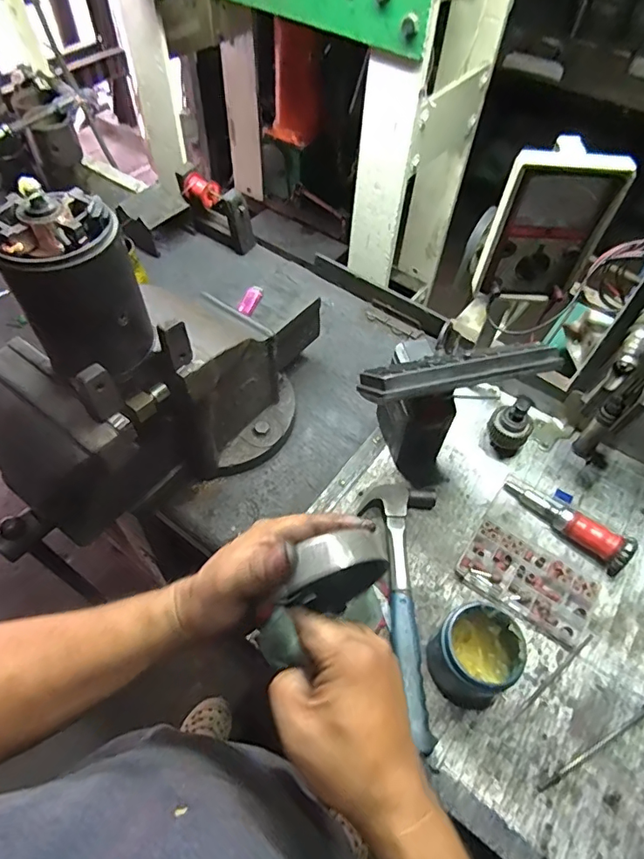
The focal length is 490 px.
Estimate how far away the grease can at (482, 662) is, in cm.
57.4
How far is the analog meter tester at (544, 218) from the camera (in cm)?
58.6
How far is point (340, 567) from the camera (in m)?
0.366
